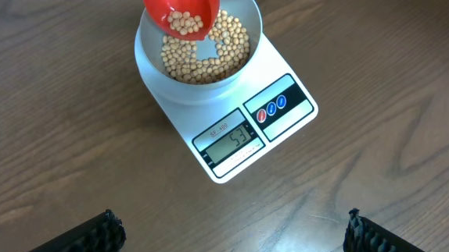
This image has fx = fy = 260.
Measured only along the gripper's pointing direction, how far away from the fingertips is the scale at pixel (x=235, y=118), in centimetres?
20.6
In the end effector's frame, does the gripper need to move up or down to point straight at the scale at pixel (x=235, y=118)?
down
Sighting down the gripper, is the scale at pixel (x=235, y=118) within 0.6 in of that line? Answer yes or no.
No.
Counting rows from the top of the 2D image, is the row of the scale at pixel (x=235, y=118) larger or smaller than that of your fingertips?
Smaller.
